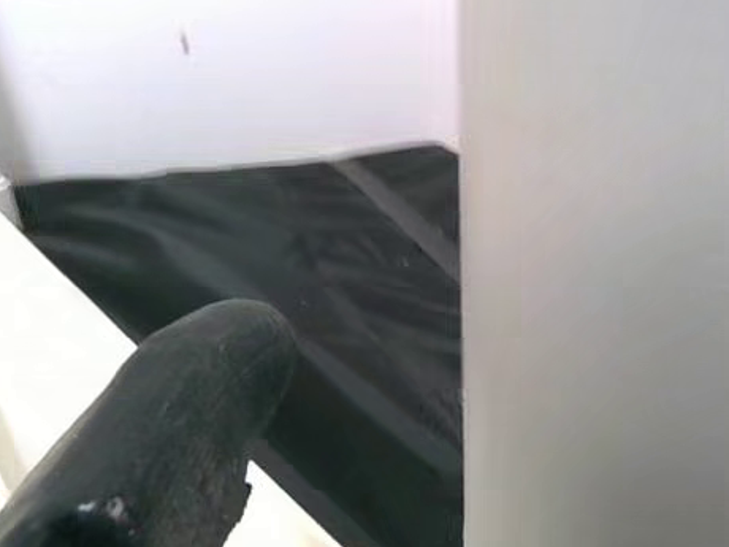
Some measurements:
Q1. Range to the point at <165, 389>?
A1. approx. 7.1 cm

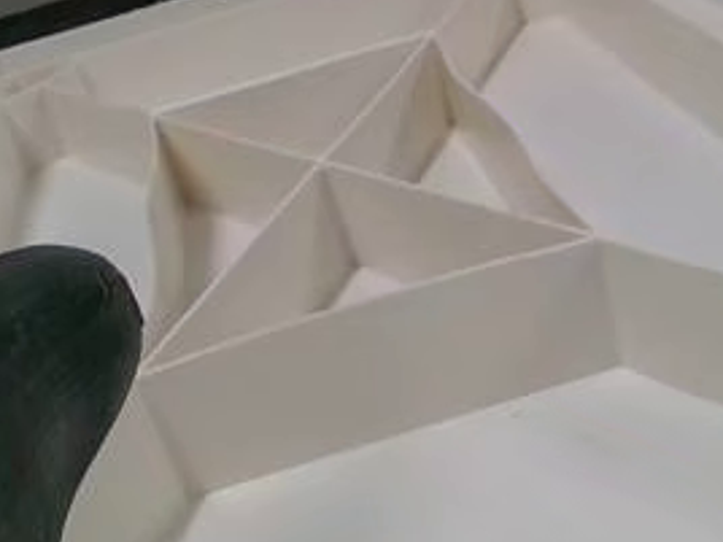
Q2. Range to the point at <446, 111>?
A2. approx. 36.1 cm

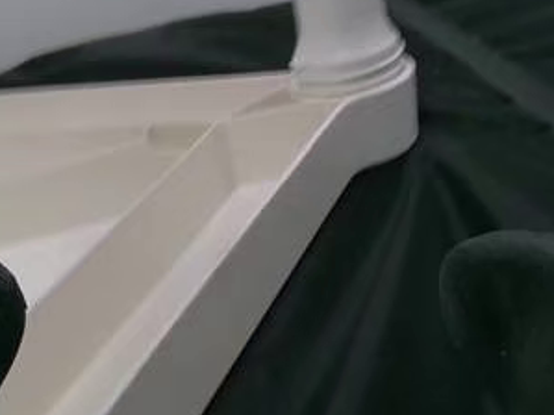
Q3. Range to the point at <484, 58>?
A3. approx. 37.1 cm

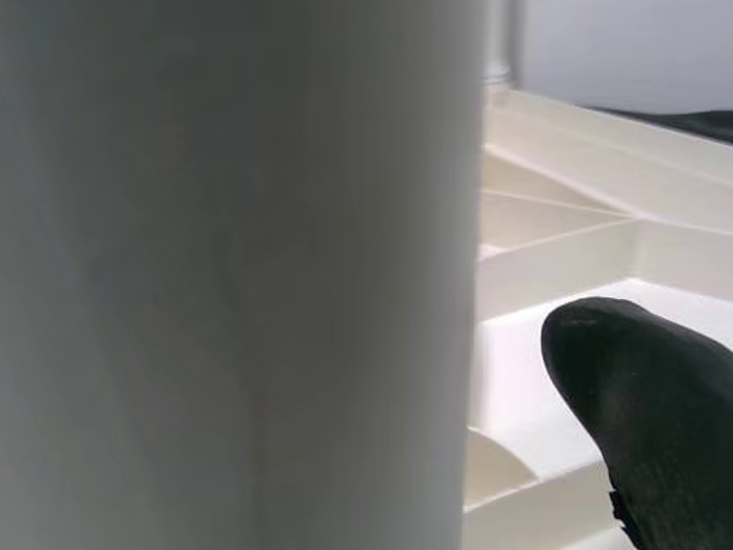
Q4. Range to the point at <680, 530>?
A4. approx. 6.7 cm

